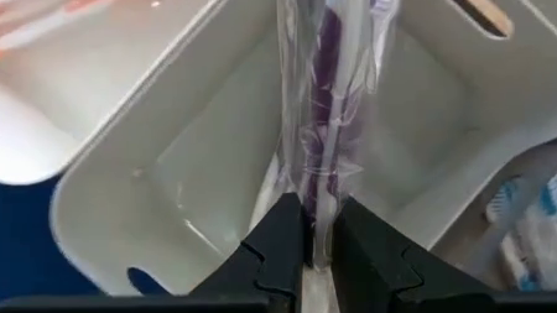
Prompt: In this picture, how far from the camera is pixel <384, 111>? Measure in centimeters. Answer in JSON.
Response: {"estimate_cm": 23.5}

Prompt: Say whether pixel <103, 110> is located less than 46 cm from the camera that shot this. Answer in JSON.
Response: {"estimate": true}

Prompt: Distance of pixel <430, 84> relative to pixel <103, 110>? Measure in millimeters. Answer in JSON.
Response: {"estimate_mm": 189}

